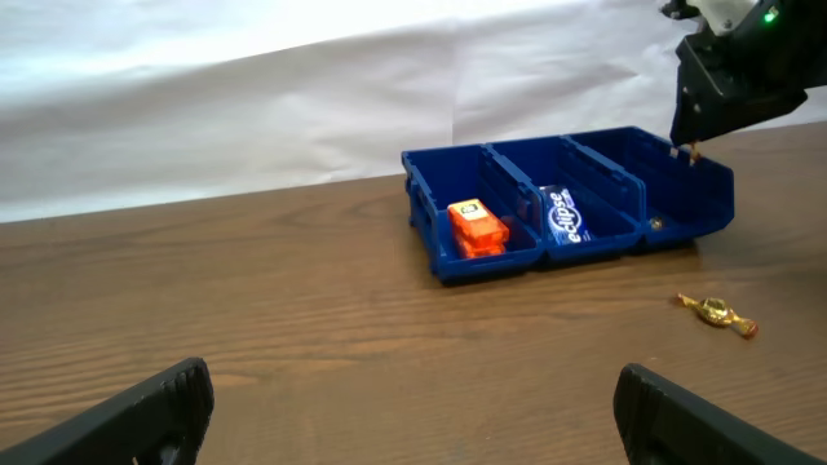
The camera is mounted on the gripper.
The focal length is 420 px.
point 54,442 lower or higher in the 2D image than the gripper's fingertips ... lower
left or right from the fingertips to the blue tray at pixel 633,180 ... right
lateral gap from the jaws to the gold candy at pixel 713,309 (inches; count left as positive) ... -9.3
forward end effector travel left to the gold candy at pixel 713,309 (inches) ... 8.6
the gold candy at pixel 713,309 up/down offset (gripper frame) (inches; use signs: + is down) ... 5.1
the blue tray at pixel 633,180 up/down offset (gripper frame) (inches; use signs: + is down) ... 2.2
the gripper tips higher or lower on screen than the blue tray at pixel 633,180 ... lower
